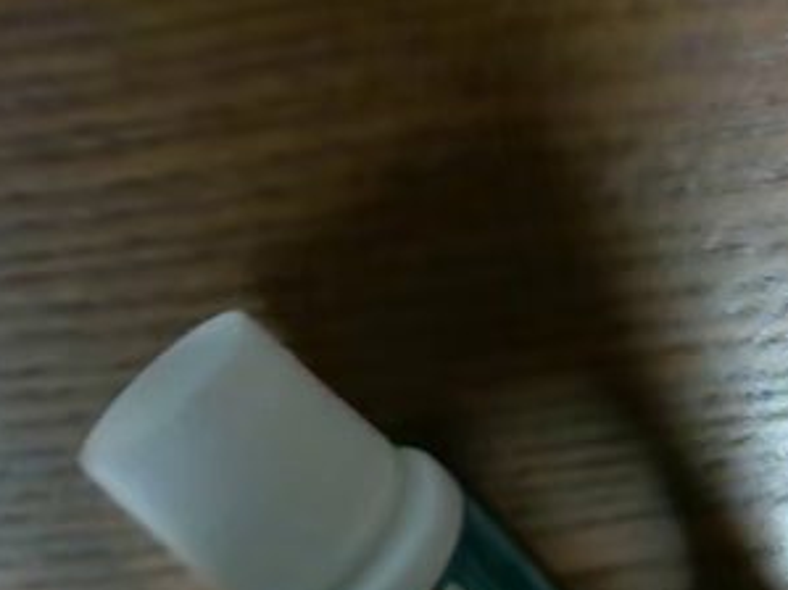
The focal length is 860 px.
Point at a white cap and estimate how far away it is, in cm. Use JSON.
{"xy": [230, 451], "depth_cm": 6.0}
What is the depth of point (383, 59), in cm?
6.7
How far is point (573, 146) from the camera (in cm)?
7.1
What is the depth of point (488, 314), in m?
0.077
